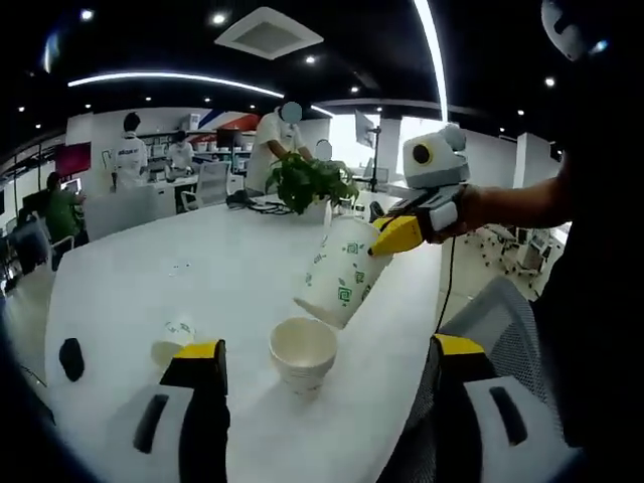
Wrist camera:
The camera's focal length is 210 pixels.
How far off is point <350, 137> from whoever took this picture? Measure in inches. 216.3 in.
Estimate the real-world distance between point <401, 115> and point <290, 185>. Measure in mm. 5773 mm.
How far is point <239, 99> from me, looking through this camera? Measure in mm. 4537 mm.
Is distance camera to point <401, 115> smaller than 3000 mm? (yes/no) No.
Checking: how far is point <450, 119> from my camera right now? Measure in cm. 435.9 cm.
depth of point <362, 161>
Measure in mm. 5391 mm.
